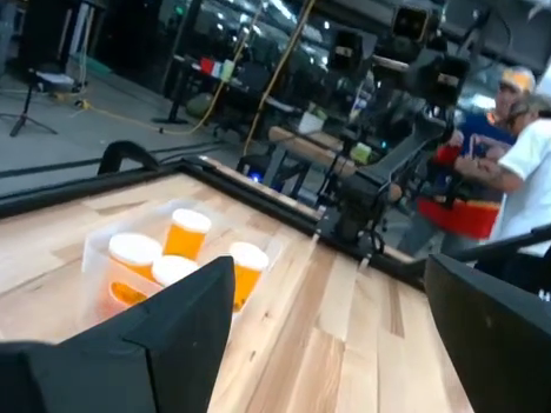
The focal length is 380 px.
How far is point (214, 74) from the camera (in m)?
4.199
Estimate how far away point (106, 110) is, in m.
4.137
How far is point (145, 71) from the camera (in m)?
4.646
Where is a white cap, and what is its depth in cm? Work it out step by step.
Location: (135, 248)
Edge pixels: (108, 249), (161, 249)
Span in pixels = 161 - 108 = 53 px
Real span ≈ 4.6 cm
Depth = focal length × real span / span in pixels = 380 × 4.6 / 53 = 33.0 cm
